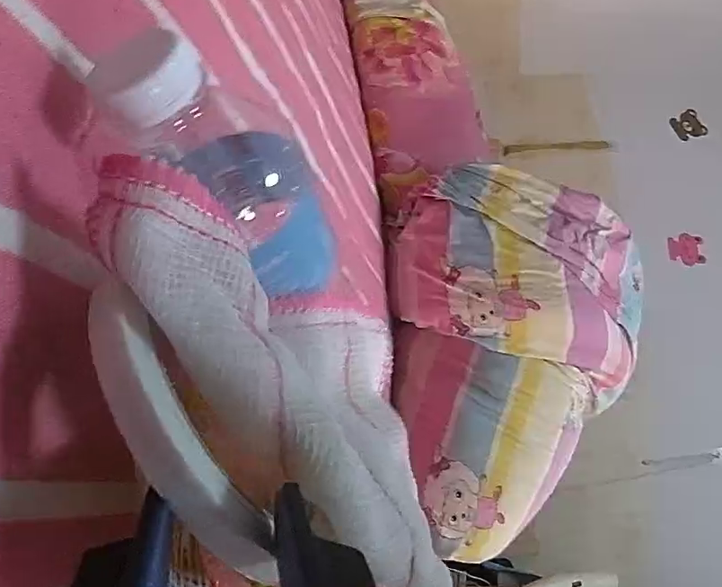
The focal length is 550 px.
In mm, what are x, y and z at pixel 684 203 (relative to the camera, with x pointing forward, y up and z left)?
(1977, 398, -1351)

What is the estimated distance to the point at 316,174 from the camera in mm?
480

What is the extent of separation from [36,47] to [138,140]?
0.05 m

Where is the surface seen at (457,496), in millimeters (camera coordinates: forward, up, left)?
(717, -269, -141)

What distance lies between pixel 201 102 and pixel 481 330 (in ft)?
2.17

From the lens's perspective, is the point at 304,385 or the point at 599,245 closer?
the point at 304,385

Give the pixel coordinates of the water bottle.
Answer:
(219, 164)

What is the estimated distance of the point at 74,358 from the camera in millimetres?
140

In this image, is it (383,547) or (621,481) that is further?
(621,481)

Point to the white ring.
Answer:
(147, 425)

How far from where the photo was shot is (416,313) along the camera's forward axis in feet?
2.67

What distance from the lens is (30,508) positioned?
11.4 centimetres

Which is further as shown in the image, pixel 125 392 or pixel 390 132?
pixel 390 132

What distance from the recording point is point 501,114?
221.9 centimetres

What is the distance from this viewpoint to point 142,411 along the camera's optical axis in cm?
11.0

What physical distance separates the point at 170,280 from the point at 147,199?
0.02 metres

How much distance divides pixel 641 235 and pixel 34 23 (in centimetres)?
222.3

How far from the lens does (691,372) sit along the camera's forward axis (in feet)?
5.96

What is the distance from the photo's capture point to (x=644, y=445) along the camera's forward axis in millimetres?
1787
